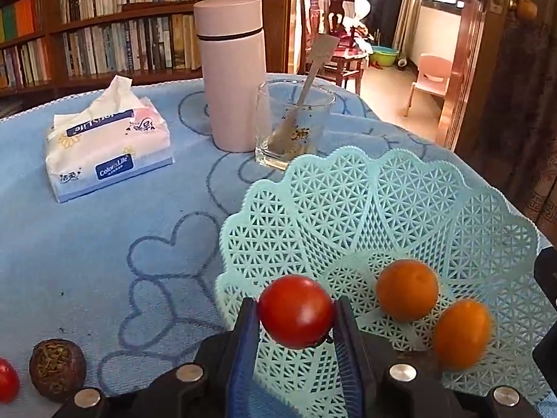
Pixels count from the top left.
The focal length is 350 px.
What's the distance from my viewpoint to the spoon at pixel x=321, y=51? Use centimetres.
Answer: 33.0 cm
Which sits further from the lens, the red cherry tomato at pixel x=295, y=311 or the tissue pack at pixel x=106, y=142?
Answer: the tissue pack
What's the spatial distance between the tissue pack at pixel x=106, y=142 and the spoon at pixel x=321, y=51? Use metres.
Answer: 0.232 m
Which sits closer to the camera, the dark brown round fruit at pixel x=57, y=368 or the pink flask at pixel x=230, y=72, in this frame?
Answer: the dark brown round fruit
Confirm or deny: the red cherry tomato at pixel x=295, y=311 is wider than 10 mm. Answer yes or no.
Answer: yes
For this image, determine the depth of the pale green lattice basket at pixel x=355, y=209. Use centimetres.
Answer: 26.0 cm
